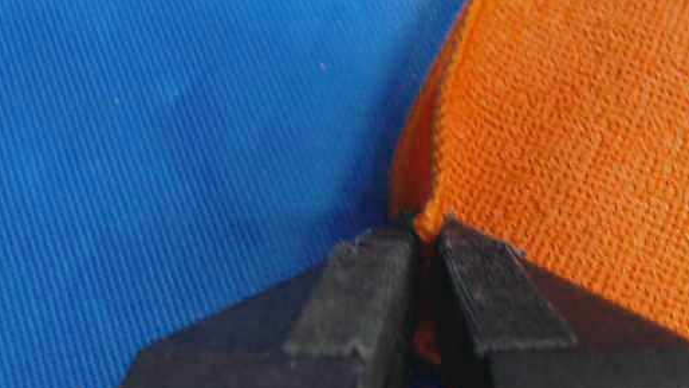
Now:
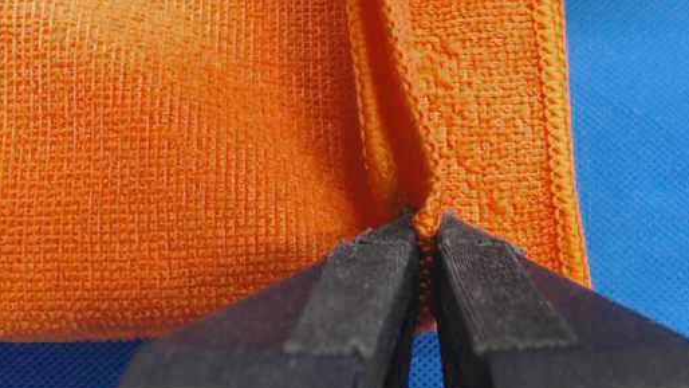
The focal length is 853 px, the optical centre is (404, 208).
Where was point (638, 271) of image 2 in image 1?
out of view
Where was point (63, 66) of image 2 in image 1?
out of view
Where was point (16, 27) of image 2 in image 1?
out of view
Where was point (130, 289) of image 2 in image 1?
out of view
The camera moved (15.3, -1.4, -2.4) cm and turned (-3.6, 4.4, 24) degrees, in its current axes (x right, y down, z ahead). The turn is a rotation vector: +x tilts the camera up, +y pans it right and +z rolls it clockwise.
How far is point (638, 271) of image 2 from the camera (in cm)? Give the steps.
In image 1: out of view, so can't triangulate
Estimated depth ≈ 19.2 cm
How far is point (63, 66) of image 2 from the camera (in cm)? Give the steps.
In image 1: out of view, so can't triangulate
Estimated depth ≈ 18.3 cm
